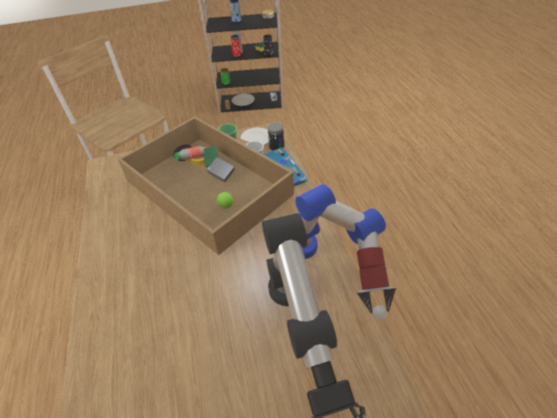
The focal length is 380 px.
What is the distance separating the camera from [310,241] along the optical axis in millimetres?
1297

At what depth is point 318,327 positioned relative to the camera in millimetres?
904

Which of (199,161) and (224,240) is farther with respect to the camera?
(199,161)

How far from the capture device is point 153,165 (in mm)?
1691

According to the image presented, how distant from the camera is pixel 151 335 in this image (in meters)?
1.149

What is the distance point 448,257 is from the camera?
6.796 feet

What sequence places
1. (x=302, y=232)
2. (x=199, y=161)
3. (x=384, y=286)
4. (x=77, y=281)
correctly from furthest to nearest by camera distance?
(x=199, y=161) > (x=77, y=281) > (x=384, y=286) > (x=302, y=232)

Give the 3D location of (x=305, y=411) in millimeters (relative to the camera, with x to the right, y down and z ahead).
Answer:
(71, 520, 985)

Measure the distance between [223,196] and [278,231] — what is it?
0.526m

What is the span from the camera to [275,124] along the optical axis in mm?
1679

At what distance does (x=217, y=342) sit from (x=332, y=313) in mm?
356

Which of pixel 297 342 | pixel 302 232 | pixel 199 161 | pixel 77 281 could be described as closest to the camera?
pixel 297 342

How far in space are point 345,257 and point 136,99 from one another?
6.108 feet

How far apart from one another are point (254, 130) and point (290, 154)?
0.806 ft

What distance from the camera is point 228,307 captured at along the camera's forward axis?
120.0 centimetres

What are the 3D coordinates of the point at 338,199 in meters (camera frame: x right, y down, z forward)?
(0.381, -0.058, 2.411)

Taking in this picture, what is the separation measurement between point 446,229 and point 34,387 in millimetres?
2221

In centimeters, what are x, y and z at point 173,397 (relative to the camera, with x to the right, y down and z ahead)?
(-28.1, 50.4, 102.4)

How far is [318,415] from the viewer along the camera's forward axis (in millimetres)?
854

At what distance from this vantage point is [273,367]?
1067mm

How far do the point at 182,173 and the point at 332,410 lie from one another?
44.58 inches

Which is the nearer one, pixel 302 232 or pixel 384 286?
pixel 302 232

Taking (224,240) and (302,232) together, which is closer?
(302,232)
